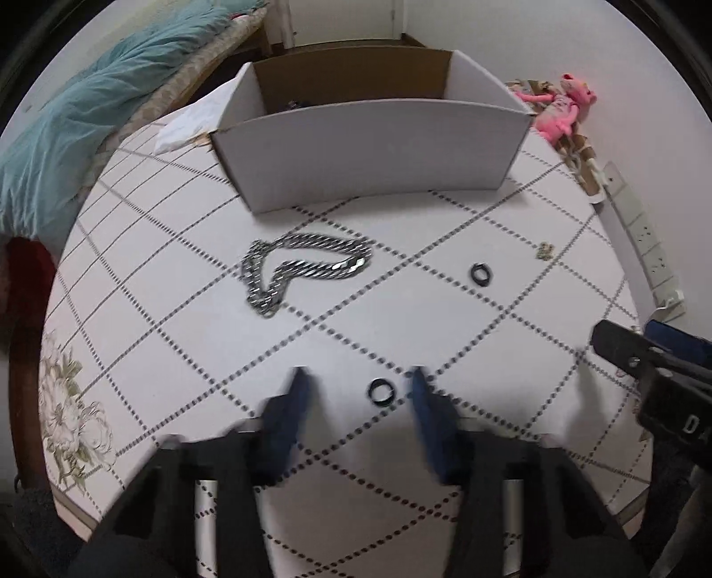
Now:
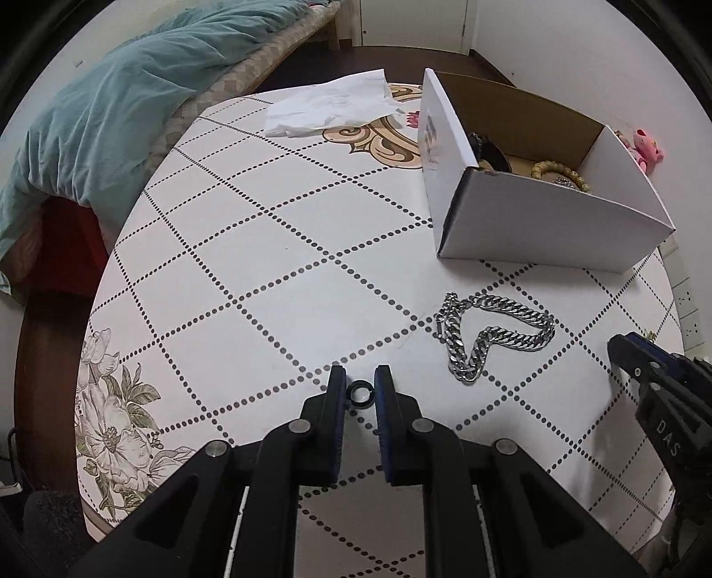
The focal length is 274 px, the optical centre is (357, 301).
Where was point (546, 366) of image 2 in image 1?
[362, 291]
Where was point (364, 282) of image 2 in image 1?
[194, 249]
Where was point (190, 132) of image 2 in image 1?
[109, 163]
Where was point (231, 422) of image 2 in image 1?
[116, 373]
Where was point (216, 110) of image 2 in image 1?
[129, 140]
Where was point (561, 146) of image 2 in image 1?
[410, 86]
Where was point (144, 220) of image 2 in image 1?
[75, 242]
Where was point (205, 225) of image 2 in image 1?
[110, 235]
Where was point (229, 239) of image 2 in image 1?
[121, 241]
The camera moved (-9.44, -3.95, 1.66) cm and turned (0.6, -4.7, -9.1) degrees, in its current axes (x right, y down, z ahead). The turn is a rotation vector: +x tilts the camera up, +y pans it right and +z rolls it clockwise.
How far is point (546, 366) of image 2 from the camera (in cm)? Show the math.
Same point in image 1: (362, 291)
Lens distortion: too large to triangulate
Estimated depth: about 12.8 cm
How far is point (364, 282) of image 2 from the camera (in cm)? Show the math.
Same point in image 1: (194, 249)
Lens distortion: too large to triangulate
Estimated depth: about 15.2 cm
